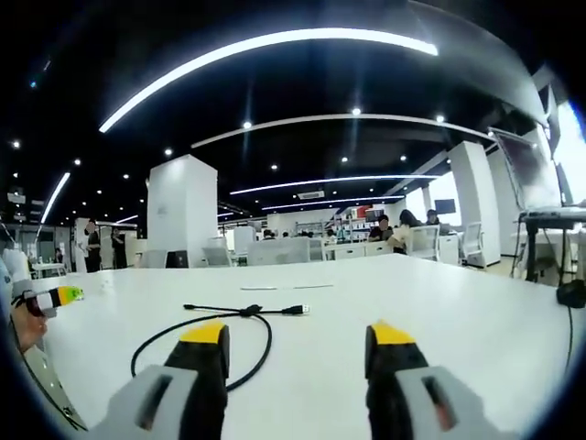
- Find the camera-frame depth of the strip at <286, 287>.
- 0.58 meters
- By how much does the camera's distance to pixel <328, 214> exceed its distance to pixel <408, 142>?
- 2.13 meters
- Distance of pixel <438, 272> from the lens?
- 0.47 meters
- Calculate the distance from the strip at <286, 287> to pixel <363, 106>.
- 3.11 meters
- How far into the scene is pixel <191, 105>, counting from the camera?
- 2.03 meters
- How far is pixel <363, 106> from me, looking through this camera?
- 2.47 meters
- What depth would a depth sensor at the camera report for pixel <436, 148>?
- 3.47 meters
